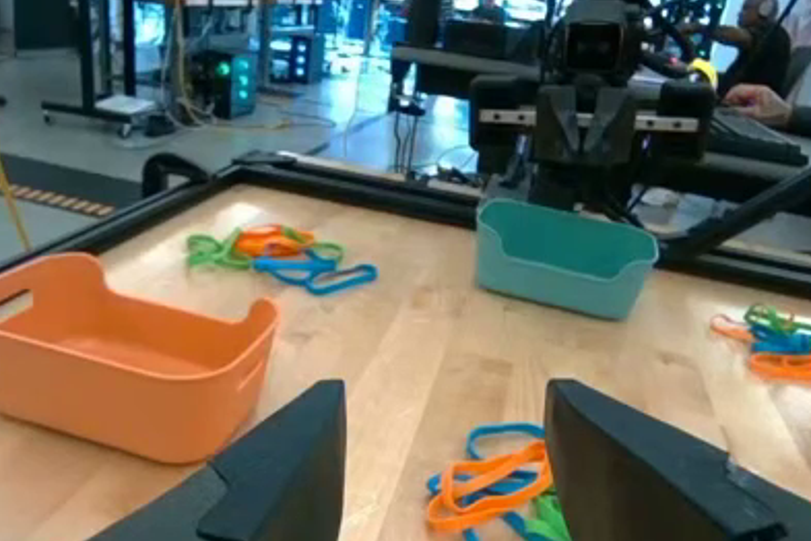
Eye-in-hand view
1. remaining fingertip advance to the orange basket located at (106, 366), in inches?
7 inches
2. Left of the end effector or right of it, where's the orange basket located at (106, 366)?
left
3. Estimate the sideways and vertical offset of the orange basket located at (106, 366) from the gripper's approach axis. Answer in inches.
left 5 inches / down 3 inches
